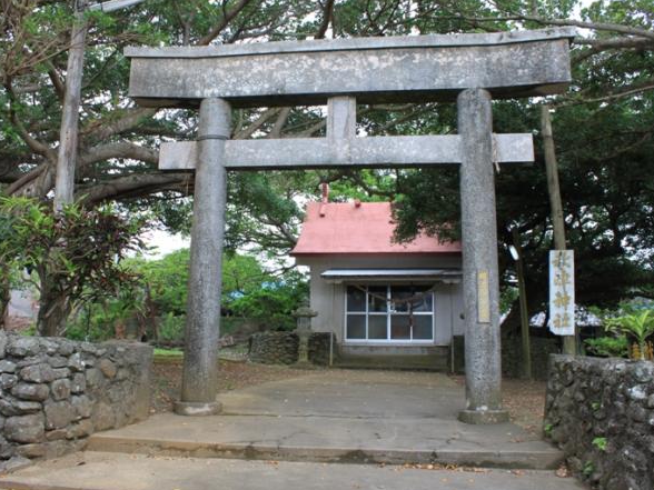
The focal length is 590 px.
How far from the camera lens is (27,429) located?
523cm

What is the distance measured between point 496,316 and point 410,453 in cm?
218

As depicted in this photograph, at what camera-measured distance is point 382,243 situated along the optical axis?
1915 cm

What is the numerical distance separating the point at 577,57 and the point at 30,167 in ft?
35.8

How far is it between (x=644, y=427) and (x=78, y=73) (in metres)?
8.02

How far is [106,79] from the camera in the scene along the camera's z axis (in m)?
11.3

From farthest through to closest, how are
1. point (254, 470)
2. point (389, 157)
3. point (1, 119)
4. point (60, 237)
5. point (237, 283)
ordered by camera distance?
point (237, 283)
point (1, 119)
point (389, 157)
point (60, 237)
point (254, 470)

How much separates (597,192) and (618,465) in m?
10.7

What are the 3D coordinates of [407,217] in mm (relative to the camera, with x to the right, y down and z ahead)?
(2086, -720, 15326)

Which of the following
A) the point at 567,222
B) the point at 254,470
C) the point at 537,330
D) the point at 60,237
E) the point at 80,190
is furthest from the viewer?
the point at 537,330

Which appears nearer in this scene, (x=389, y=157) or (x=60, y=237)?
(x=60, y=237)

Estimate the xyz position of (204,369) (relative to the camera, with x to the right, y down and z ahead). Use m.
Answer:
(-1.51, 1.53, 7.21)

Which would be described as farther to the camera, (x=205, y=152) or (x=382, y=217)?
(x=382, y=217)

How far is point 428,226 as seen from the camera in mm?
15613

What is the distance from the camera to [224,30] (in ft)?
38.7

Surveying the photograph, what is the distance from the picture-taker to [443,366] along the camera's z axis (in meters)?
16.6

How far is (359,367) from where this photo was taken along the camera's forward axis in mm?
16409

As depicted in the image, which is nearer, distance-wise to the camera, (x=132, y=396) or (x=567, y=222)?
(x=132, y=396)

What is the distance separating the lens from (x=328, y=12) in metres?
10.3

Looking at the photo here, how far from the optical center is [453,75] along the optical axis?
7409 millimetres

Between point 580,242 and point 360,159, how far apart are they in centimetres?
983

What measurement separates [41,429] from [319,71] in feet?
17.1

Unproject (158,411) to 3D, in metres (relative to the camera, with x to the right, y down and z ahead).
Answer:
(-2.11, 2.09, 7.32)
